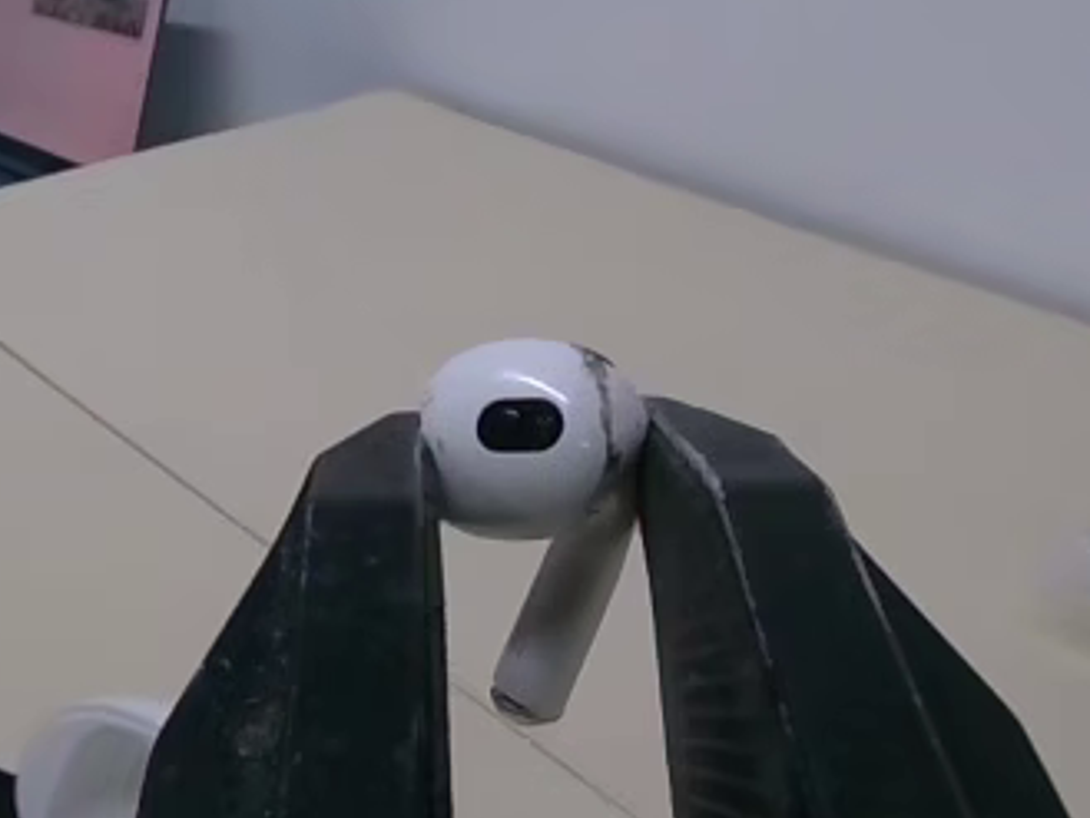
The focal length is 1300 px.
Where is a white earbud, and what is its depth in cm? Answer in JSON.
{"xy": [518, 418], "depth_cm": 9.6}
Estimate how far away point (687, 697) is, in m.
0.081
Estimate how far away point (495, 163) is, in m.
0.804
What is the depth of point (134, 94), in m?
1.117
